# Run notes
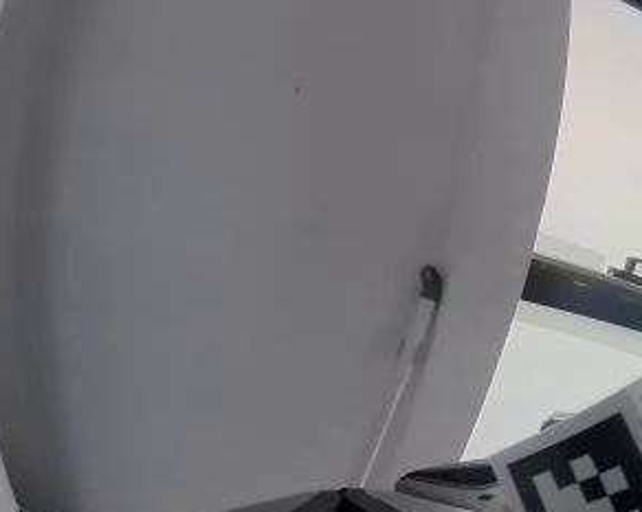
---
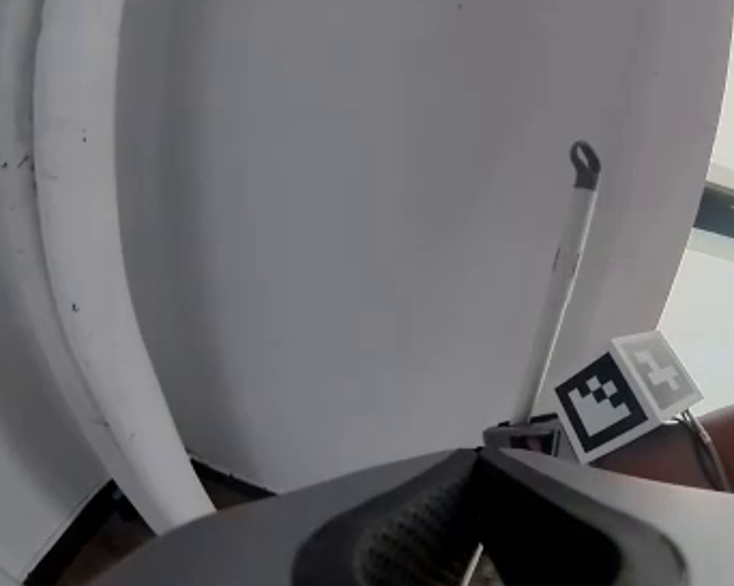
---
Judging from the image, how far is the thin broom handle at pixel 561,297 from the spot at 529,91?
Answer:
Approximately 24.2 centimetres
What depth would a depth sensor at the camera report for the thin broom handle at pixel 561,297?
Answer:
Approximately 33.7 centimetres
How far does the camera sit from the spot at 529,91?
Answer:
Approximately 27.7 centimetres
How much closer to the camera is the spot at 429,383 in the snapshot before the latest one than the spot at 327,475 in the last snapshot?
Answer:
29.4 centimetres
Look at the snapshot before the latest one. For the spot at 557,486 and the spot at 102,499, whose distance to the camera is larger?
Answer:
The spot at 102,499
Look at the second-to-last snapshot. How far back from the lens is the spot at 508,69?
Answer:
Approximately 33.5 centimetres
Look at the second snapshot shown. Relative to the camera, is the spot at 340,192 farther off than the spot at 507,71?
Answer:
Yes
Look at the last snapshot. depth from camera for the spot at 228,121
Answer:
Approximately 43.5 centimetres
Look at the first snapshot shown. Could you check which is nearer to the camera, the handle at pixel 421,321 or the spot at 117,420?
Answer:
The handle at pixel 421,321
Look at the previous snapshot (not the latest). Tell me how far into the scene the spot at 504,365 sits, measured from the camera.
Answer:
Approximately 68.7 centimetres
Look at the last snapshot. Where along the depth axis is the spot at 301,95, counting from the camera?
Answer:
Approximately 38.0 centimetres
